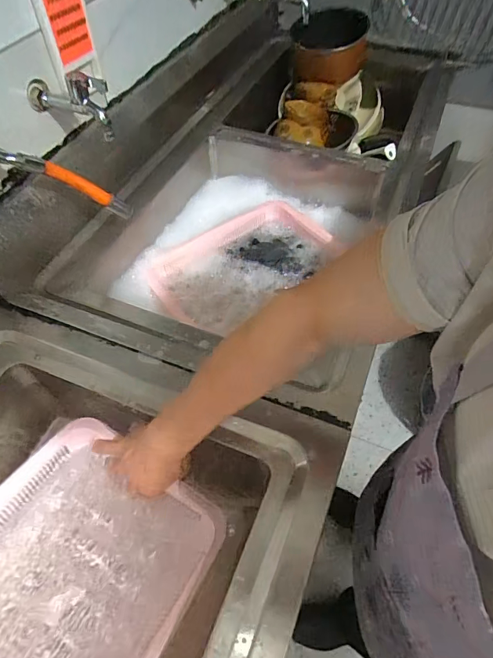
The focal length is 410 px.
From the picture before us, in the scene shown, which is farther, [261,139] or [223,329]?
[261,139]

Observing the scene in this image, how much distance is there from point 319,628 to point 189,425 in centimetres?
106.0

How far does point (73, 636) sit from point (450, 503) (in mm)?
489

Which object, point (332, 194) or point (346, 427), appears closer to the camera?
point (346, 427)

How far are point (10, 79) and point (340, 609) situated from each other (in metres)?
1.452

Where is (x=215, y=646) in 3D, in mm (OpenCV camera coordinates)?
(-31, 312, 404)

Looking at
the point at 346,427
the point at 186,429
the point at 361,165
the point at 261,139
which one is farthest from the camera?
the point at 261,139

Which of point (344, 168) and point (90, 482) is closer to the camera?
point (90, 482)

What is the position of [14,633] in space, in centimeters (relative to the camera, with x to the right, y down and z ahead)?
(-28.1, 36.9, 49.8)

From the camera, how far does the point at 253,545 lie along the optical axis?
1.492 feet

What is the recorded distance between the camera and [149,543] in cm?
53.3

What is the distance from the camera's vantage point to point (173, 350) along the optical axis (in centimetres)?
60.0

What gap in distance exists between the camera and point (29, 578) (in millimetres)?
529

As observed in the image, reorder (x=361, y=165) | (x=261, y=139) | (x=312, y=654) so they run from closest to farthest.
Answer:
(x=361, y=165) < (x=261, y=139) < (x=312, y=654)

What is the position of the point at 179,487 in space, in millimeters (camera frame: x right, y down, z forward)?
(-92, 217, 563)

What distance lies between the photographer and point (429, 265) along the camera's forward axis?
28.6 centimetres

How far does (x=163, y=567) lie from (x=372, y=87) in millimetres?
1241

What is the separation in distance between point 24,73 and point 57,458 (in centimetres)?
59.2

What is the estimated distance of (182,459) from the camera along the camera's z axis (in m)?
0.506

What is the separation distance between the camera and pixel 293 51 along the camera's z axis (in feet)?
3.283

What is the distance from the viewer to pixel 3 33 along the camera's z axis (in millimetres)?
600

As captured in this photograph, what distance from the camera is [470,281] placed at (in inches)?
10.62

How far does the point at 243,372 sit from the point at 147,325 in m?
0.276
